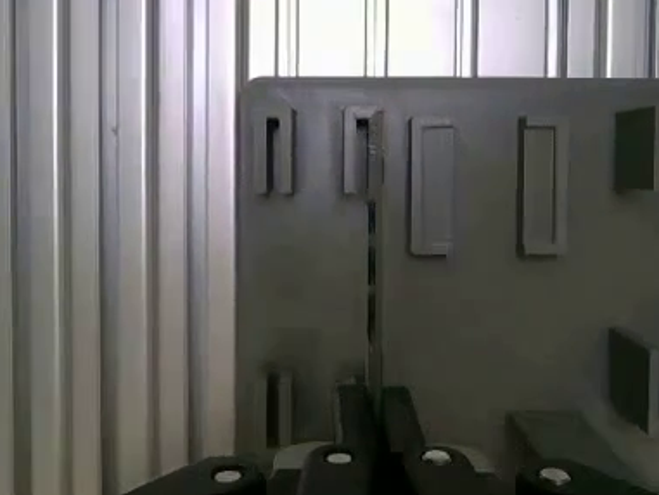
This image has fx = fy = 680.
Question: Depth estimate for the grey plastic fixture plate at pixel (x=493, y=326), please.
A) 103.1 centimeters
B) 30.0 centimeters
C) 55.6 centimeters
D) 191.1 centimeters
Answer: B

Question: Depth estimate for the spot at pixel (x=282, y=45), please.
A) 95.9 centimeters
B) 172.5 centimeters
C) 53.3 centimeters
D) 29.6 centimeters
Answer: D

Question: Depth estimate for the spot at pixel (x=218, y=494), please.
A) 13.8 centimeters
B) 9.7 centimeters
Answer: B

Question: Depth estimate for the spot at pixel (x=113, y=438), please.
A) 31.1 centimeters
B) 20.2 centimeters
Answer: A

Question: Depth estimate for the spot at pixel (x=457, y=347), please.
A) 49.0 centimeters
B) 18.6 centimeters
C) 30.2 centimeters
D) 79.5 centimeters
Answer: C

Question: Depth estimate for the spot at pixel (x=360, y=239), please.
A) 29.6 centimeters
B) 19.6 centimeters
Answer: A

